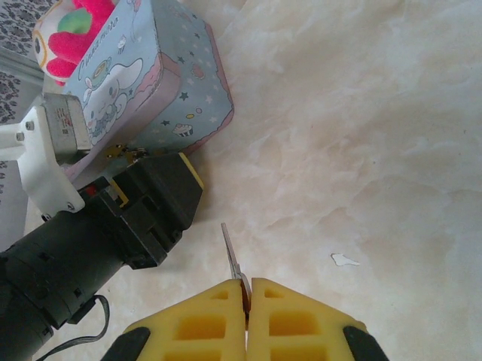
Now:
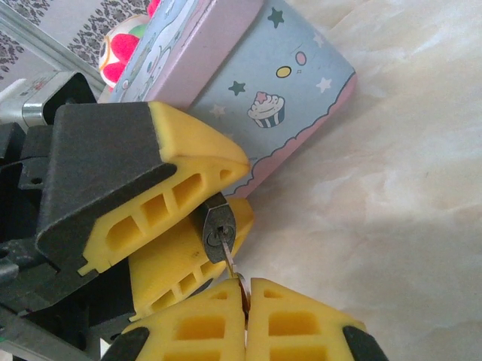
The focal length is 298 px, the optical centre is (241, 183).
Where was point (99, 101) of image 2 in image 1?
[44, 92]
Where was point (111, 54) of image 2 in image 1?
[48, 51]
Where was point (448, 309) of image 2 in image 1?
[328, 206]
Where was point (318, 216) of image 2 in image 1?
[255, 167]
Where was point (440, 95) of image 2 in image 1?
[316, 67]
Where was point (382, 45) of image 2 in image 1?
[277, 25]
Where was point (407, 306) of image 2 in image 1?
[309, 210]
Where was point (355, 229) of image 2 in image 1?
[277, 170]
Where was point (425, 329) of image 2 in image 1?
[318, 220]
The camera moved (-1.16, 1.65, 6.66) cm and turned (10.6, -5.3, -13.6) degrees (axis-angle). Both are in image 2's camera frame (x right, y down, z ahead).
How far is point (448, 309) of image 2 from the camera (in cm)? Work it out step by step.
Same point in image 1: (328, 206)
Lens distortion: small
With the camera's turn undone = (328, 206) rotated by (-10.6, 5.3, 13.6) degrees = (347, 289)
Parallax in x = 347 - 448 = -101 px
Pixels from centre = 347 - 241 = 106 px
Depth = (focal length * move right - pixels from centre * move ahead) / parallax = (298 * (-1.16) - 106 * 6.66) / (-101) = (-345.68 - 705.96) / (-101) = -1051.64 / (-101) = 10.4 cm
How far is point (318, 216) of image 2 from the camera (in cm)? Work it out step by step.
Same point in image 1: (255, 167)
Lens distortion: small
With the camera's turn undone = (255, 167) rotated by (-10.6, 5.3, 13.6) degrees = (280, 229)
Parallax in x = 280 - 318 = -38 px
Pixels from centre = 280 - 241 = 39 px
Depth = (focal length * move right - pixels from centre * move ahead) / parallax = (298 * (-1.16) - 39 * 6.66) / (-38) = (-345.68 - 259.74) / (-38) = -605.42 / (-38) = 15.9 cm
